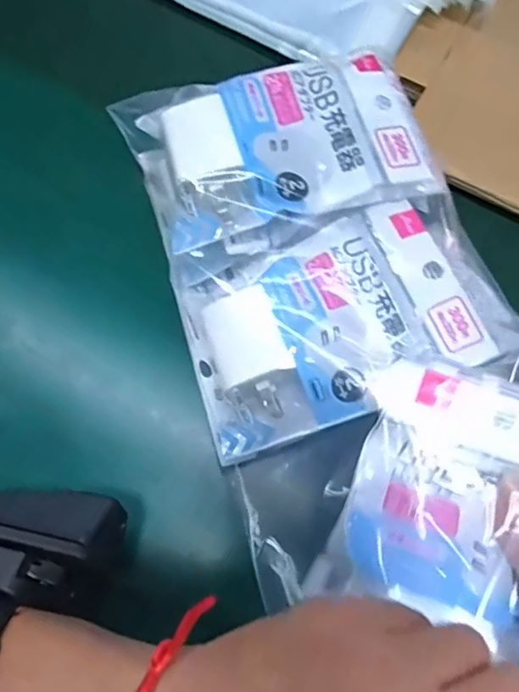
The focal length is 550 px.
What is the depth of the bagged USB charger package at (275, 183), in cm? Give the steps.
Edge pixels: (143, 179), (399, 84)
Real size ≈ 14.1 cm
Apparent size = √((399 − 143)² + (179 − 84)²) = 273 px
Depth = focal length × real size ÷ apparent size = 550 × 14.1 ÷ 273 = 28.4 cm
